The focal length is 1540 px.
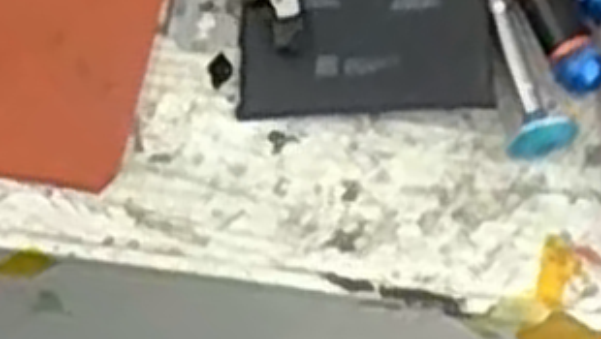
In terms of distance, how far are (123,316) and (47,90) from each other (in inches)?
3.80

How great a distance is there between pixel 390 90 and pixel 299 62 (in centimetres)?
2.4

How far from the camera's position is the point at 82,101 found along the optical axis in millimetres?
396

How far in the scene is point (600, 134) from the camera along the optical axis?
1.299 ft

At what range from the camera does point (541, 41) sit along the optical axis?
398mm

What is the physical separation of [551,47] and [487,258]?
2.33 inches

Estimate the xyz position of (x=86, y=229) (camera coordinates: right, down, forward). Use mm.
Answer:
(-53, 15, 385)

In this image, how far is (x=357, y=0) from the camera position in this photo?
0.400 m

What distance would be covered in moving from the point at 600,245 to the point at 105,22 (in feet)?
0.459

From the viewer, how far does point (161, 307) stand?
0.470 m

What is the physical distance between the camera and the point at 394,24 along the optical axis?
39.7cm

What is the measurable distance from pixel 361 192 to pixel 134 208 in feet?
0.187

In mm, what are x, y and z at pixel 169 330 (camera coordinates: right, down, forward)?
(-40, 49, 472)

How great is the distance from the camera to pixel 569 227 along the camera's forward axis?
388 millimetres

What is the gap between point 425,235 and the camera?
1.264 ft

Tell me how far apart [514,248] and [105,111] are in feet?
0.359

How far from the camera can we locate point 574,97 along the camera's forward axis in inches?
15.60

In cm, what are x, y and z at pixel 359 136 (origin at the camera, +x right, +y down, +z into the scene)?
(1.5, -0.8, 39.5)
